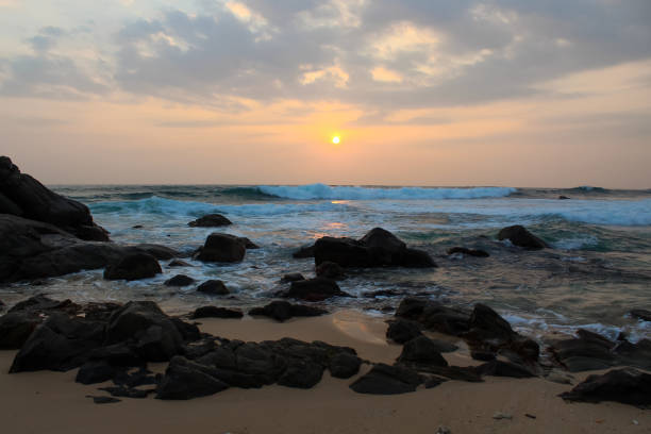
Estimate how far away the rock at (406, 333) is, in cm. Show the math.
Opposite edges: (385, 332), (422, 332)
Physical size ≈ 37.2 cm
Apparent size = 422 - 385 = 37 px
Focal length ≈ 420 px
Depth = focal length · physical size / apparent size = 420 · 37.2 / 37 = 422.3 cm
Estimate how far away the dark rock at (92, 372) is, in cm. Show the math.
Opposite edges: (75, 377), (114, 370)
Physical size ≈ 30.2 cm
Apparent size = √((114 - 75)² + (377 - 370)²) = 40 px
Depth = focal length · physical size / apparent size = 420 · 30.2 / 40 = 317.1 cm
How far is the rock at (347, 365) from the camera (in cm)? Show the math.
Opposite edges: (328, 365), (361, 365)
Physical size ≈ 26.7 cm
Apparent size = 361 - 328 = 33 px
Depth = focal length · physical size / apparent size = 420 · 26.7 / 33 = 339.8 cm
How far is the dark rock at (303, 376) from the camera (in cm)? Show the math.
Opposite edges: (283, 372), (322, 377)
Physical size ≈ 29.9 cm
Apparent size = √((322 - 283)² + (377 - 372)²) = 39 px
Depth = focal length · physical size / apparent size = 420 · 29.9 / 39 = 322.0 cm
